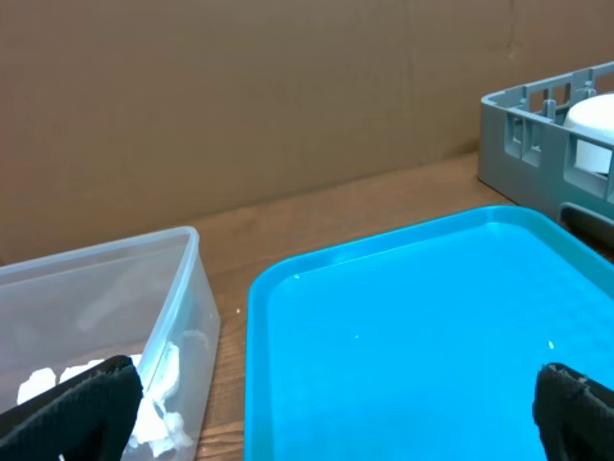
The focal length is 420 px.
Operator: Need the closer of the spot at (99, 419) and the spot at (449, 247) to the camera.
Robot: spot at (99, 419)
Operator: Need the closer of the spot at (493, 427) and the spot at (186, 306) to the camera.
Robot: spot at (493, 427)
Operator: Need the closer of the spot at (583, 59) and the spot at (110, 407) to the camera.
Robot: spot at (110, 407)
